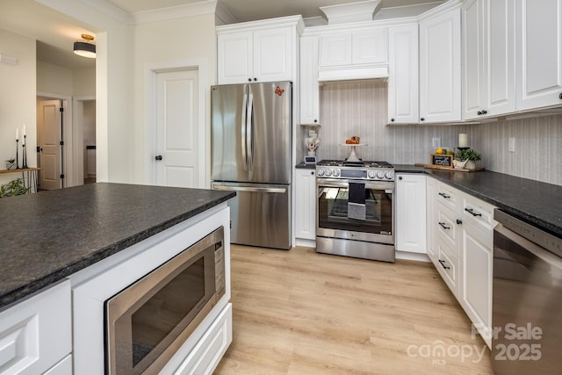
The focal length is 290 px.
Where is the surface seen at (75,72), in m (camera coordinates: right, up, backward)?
(-4.24, 2.38, -5.99)

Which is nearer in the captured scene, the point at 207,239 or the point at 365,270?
the point at 207,239

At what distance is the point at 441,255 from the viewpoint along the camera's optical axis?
2453mm

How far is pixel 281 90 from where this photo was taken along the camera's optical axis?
314 centimetres

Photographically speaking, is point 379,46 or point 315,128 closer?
point 379,46

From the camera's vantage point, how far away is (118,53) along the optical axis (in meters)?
3.55

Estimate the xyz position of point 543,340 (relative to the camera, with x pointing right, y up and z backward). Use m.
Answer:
(0.91, -0.53, -1.00)

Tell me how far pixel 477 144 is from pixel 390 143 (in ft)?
2.91

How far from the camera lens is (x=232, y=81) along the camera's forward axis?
344 centimetres

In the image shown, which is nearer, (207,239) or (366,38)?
(207,239)

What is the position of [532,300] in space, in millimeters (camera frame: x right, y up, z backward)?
(936, -422, -1078)

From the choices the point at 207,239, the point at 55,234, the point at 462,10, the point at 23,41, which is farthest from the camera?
the point at 23,41

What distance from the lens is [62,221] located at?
974 mm

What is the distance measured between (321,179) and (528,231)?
6.73 ft

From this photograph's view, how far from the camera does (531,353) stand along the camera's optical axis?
106 cm

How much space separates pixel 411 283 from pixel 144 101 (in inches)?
145

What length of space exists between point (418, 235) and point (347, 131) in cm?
151

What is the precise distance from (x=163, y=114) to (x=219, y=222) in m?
2.83

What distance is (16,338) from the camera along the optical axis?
1.82 feet

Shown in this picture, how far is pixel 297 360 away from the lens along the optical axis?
1616 millimetres

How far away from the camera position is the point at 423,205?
2.90 metres

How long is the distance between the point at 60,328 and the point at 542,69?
90.2 inches

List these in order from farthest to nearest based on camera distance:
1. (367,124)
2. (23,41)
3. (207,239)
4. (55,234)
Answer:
(23,41) → (367,124) → (207,239) → (55,234)
